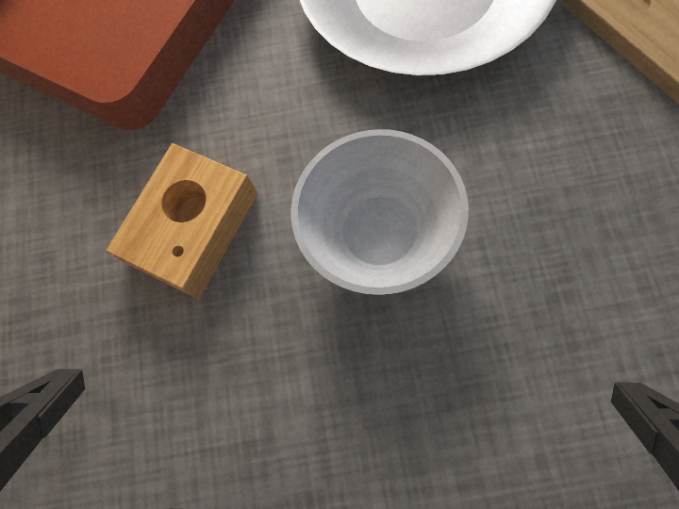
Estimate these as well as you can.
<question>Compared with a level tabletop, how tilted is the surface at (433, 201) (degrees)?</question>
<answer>57 degrees</answer>
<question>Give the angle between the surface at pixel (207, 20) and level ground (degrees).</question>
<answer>90 degrees</answer>
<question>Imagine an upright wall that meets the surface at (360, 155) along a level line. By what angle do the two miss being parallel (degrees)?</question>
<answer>30 degrees</answer>
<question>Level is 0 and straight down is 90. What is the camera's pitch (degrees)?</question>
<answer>72 degrees</answer>
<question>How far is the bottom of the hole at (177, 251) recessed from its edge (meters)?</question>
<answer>0.006 m</answer>
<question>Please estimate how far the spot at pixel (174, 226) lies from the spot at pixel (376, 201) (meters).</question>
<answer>0.106 m</answer>
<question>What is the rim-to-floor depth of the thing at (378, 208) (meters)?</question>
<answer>0.032 m</answer>
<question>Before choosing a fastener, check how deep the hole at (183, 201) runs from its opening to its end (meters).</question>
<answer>0.022 m</answer>
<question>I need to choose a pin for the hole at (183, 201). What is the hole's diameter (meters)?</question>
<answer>0.024 m</answer>
